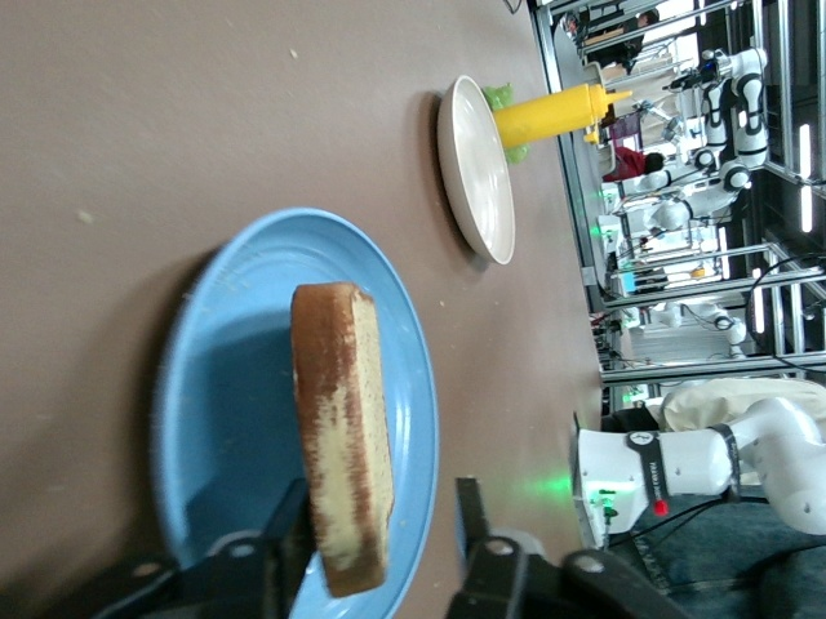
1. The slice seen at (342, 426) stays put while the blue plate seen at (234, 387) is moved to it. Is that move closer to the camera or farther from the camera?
Closer
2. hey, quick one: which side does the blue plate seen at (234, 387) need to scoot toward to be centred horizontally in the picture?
Right
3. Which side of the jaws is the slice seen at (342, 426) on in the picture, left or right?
Left
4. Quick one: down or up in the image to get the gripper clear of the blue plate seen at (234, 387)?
Down
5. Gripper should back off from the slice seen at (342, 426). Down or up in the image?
Down
